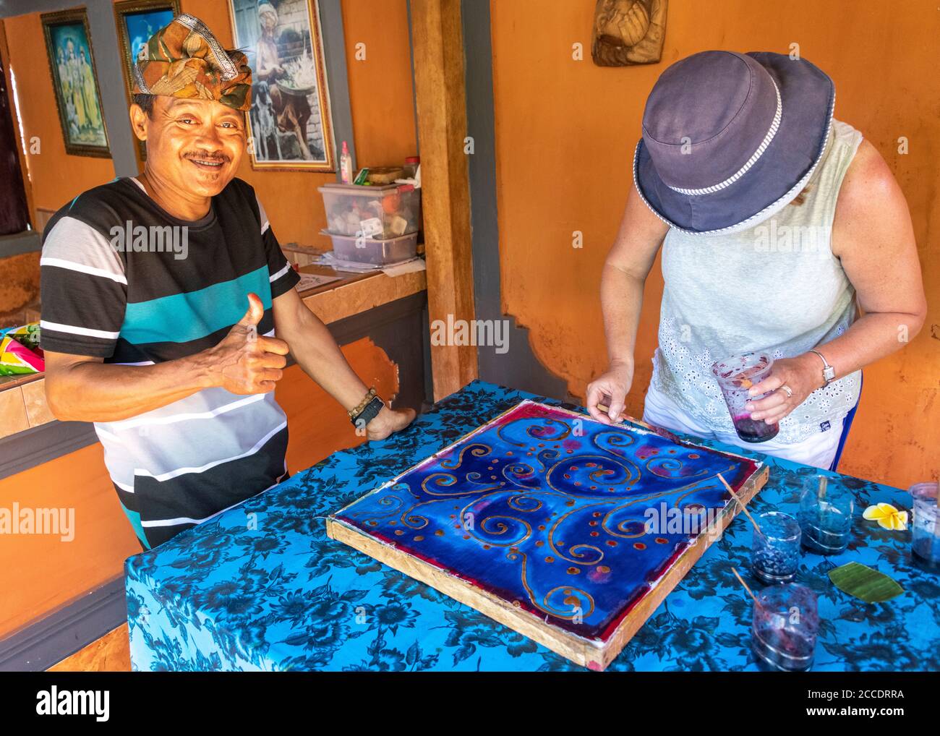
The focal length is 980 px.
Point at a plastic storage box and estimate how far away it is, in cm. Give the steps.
Pixel: (372, 210)
Edge pixels: (325, 207), (420, 212)
Size in the image = sqrt((420 - 325)^2 + (212 - 207)^2) = 95 px
True size ≈ 30.0 cm
Depth = focal length * true size / size in the image = 980 * 30.0 / 95 = 309.5 cm
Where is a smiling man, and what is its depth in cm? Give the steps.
Pixel: (184, 304)
Edge pixels: (168, 27), (198, 523)
Size in the image = sqrt((198 - 168)^2 + (523 - 27)^2) = 497 px
True size ≈ 87.3 cm
Depth = focal length * true size / size in the image = 980 * 87.3 / 497 = 172.1 cm
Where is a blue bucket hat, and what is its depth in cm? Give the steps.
Pixel: (732, 139)
Edge pixels: (645, 201), (826, 74)
Size in the image = sqrt((826 - 645)^2 + (201 - 74)^2) = 221 px
True size ≈ 35.1 cm
Depth = focal length * true size / size in the image = 980 * 35.1 / 221 = 155.6 cm
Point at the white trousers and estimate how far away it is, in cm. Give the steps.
Pixel: (793, 452)
Edge pixels: (643, 411), (835, 454)
Size in the image = sqrt((835 - 643)^2 + (454 - 411)^2) = 197 px
True size ≈ 37.2 cm
Depth = focal length * true size / size in the image = 980 * 37.2 / 197 = 185.1 cm
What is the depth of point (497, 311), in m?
3.297
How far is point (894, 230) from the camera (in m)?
1.611
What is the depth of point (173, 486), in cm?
175.9
